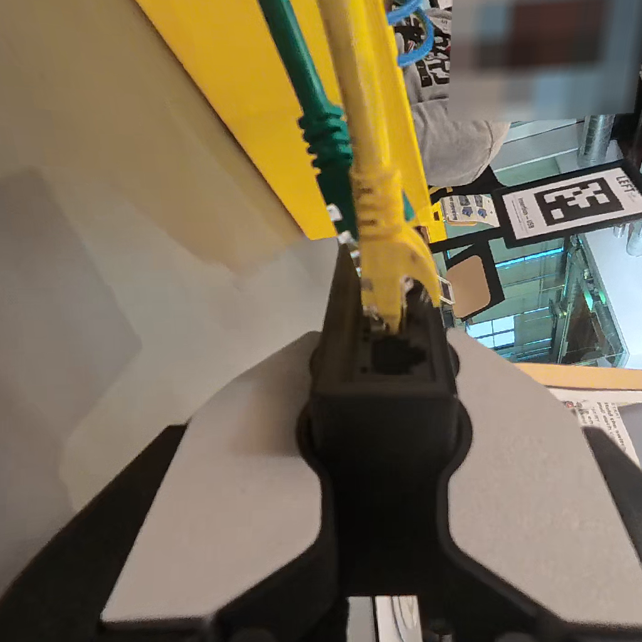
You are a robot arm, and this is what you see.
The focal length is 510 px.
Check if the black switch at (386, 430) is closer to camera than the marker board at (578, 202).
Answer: Yep
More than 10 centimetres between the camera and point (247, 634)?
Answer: Nope
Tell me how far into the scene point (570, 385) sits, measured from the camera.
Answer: 41.5 centimetres
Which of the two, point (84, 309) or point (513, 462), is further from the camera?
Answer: Point (84, 309)
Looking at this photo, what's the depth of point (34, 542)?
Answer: 12.5 centimetres
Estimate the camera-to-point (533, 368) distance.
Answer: 41.7 centimetres
